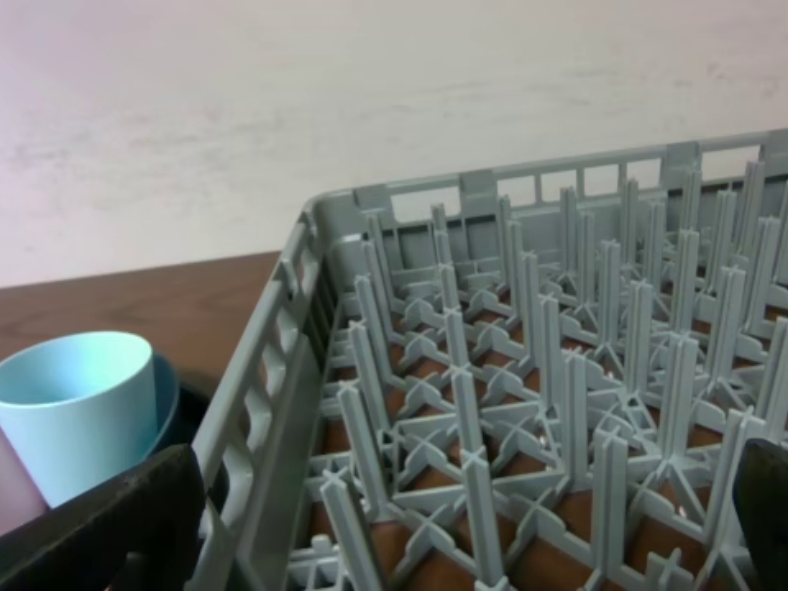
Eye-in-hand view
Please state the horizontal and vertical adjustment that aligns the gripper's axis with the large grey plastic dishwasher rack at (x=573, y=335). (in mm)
81 to the right, 128 down
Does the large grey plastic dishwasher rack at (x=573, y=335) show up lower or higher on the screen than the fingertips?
higher
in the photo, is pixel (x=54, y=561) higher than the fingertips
no
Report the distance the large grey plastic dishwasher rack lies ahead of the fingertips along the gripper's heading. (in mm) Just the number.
287
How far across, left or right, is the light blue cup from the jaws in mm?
190 to the left
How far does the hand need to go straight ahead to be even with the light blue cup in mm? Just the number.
140
